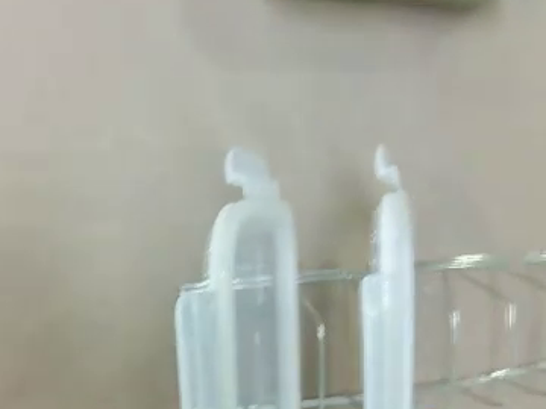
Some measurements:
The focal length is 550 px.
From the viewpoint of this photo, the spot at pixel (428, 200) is 38 centimeters away.
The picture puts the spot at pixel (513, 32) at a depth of 39 centimeters.
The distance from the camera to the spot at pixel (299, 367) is 36 centimeters.
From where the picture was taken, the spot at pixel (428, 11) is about 39 centimeters away.
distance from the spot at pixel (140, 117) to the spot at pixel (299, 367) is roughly 20 centimeters
